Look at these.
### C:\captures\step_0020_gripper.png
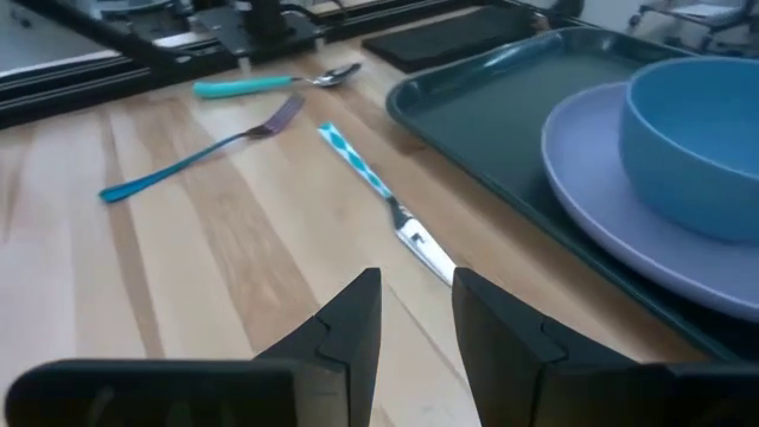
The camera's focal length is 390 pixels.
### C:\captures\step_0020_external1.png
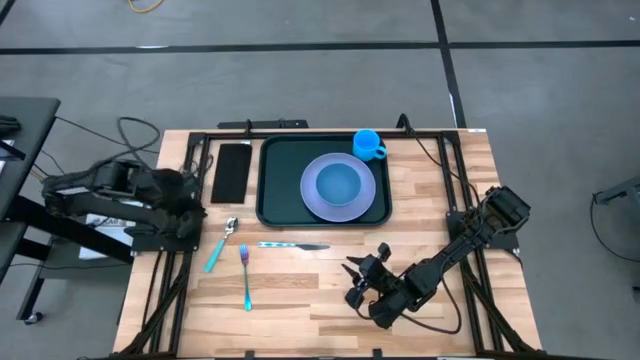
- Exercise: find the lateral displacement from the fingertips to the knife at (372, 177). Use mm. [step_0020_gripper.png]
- left: 19 mm
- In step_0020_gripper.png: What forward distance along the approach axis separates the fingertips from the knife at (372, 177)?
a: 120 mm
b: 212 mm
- b
